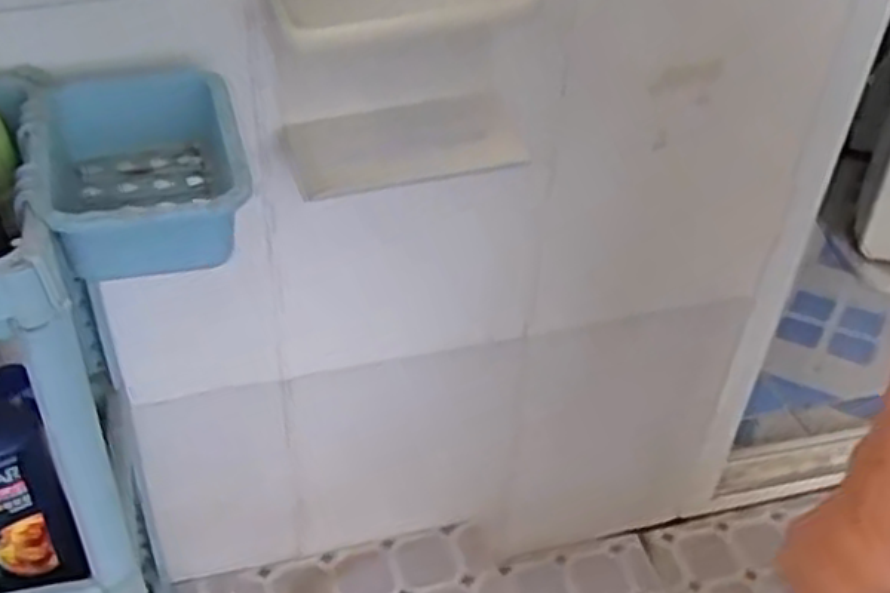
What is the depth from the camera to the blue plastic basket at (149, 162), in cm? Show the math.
Edge pixels: (28, 162), (248, 162)
Physical span across the line of sight ≈ 14.2 cm
Span in pixels = 248 − 28 = 220 px
Focal length ≈ 980 px
Distance from the camera = focal length × physical span ÷ span in pixels = 980 × 14.2 ÷ 220 = 63.3 cm
